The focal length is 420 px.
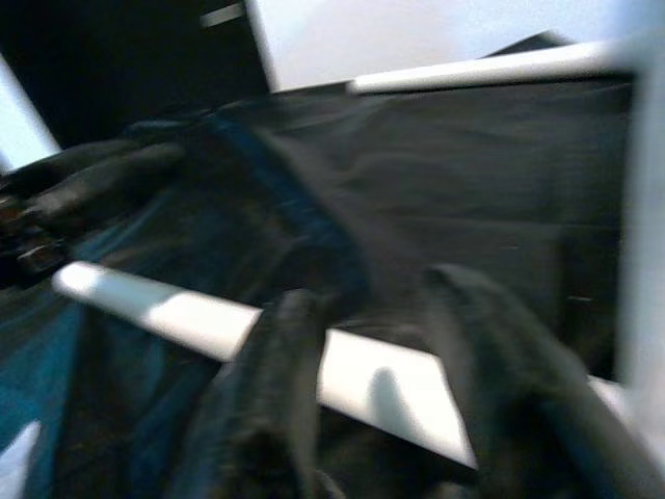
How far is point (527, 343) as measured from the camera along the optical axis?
0.067 m

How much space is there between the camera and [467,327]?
7.2 centimetres

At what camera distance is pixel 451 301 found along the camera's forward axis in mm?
80

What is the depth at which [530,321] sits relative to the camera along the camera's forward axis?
0.072 meters

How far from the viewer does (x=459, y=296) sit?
8.0cm

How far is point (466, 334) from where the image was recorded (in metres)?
0.072

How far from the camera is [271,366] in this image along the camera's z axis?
0.222 ft
